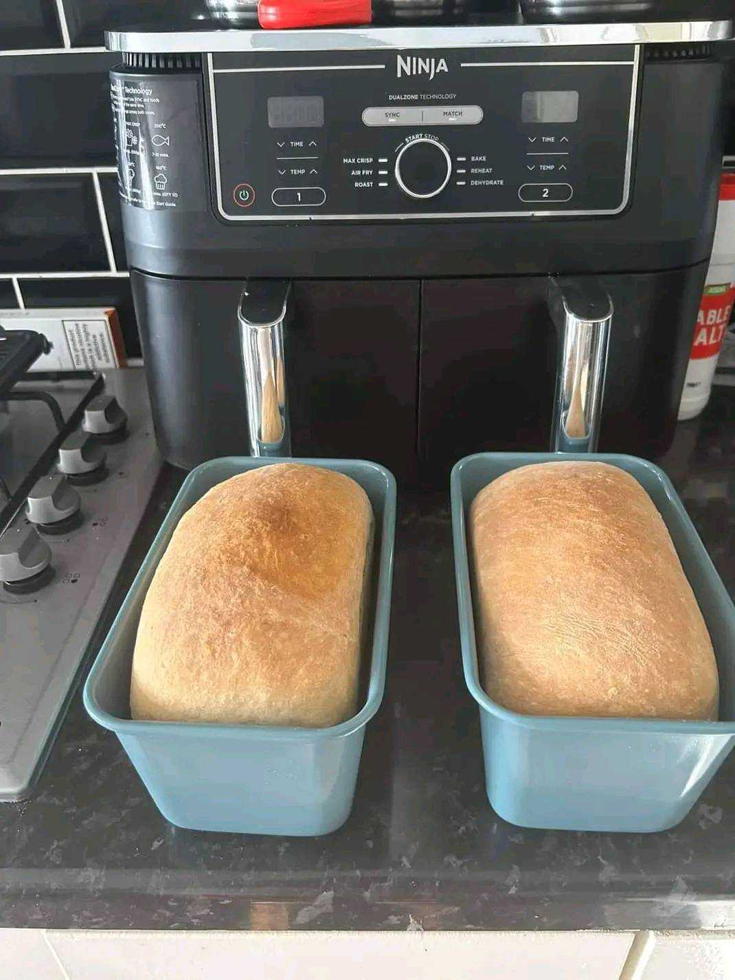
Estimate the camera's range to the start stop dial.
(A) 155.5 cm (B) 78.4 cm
B

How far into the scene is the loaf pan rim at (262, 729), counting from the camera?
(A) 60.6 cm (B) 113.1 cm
A

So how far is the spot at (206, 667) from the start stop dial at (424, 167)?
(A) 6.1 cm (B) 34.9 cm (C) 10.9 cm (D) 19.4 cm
B

